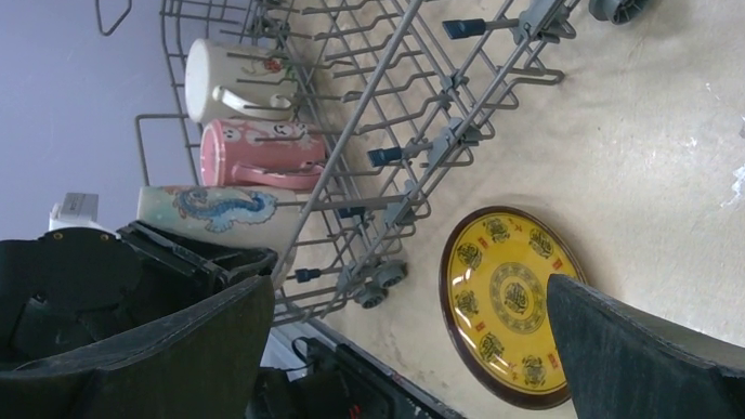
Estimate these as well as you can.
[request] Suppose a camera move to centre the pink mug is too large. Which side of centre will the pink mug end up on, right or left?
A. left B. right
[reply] B.
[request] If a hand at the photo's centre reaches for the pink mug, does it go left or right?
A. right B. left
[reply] B.
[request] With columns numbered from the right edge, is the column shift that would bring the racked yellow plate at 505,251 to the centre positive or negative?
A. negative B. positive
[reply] B.
